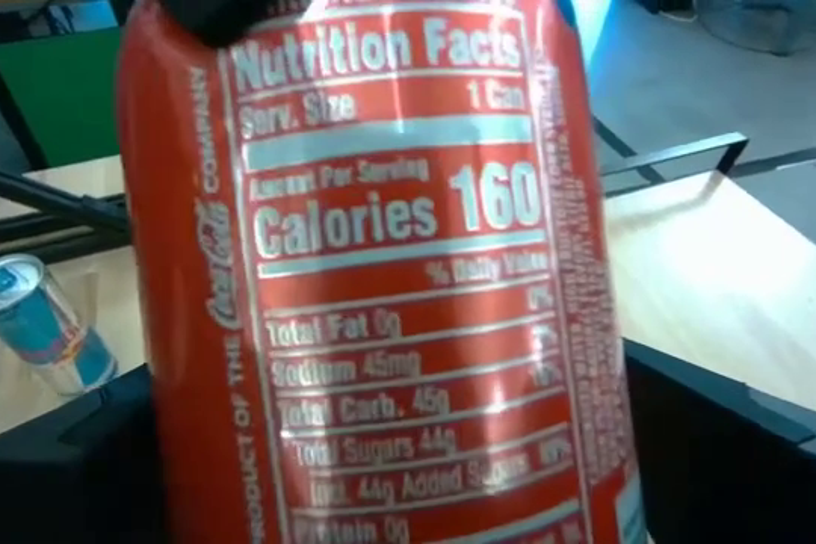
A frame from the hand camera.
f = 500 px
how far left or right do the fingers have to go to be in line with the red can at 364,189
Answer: Looks like 1.1 cm left.
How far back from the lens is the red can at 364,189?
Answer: I'd say 5.3 cm.
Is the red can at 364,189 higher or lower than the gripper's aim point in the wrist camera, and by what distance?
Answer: That's 4.5 cm up, gripper frame.
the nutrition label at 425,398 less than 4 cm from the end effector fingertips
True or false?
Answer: false
